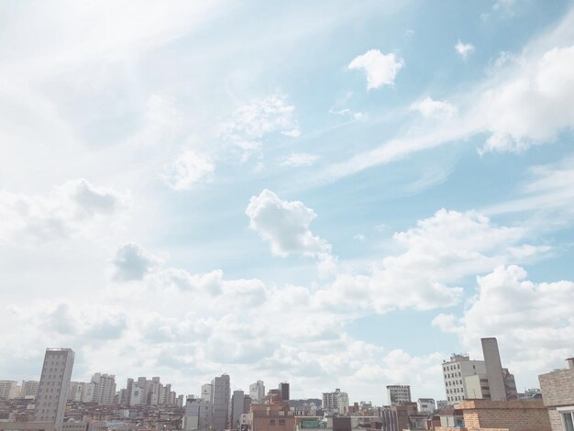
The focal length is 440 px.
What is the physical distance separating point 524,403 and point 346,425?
1787 inches

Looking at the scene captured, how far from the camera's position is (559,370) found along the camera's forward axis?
16938mm

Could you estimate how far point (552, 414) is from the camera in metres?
17.0

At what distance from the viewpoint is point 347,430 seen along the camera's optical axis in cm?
6019

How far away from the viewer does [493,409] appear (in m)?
19.9

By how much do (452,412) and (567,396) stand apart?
11.7 m

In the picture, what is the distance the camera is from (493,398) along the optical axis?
23.8m

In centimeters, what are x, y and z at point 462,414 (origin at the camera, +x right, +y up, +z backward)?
(916, -1040, -2317)

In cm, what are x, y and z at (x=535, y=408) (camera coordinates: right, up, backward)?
(1107, -861, -1983)

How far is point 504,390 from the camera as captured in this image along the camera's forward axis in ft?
79.6

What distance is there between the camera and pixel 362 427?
68.9 m

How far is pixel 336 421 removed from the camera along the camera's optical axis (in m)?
60.5

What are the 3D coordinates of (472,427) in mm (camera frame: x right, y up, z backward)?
(8353, -9549, -19984)

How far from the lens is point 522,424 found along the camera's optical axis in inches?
778
